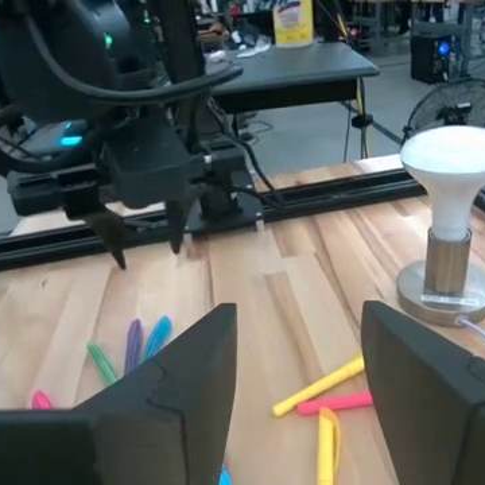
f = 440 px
- Which side of the fingers is the pink marker near x=360, y=399 on, and how far over?
- Right: 7.0 centimeters
- How far forward until the jaws are level with the pink marker near x=360, y=399?
- 19.5 centimeters
